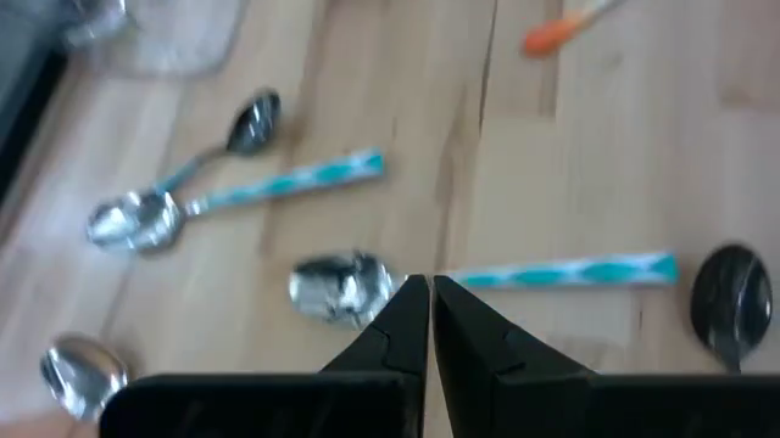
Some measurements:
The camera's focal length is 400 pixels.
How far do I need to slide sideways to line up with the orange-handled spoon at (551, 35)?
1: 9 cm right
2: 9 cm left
1
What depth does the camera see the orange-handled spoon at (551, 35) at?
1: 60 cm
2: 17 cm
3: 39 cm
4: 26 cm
4
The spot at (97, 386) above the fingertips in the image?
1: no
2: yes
1
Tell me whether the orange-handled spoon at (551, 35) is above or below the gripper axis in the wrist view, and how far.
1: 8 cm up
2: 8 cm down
1
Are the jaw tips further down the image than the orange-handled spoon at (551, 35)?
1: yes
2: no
1
